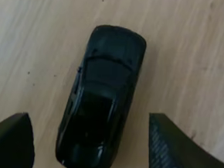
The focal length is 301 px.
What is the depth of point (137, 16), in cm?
15.7
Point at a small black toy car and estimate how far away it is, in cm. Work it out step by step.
Position in the image: (102, 98)
Edges: (71, 92), (129, 108)
Apparent size = √((129 − 71)² + (108 − 92)²) = 60 px
Physical size ≈ 2.7 cm
Depth = focal length × physical size ÷ apparent size = 301 × 2.7 ÷ 60 = 13.5 cm
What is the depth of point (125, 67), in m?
0.135
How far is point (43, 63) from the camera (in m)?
0.155
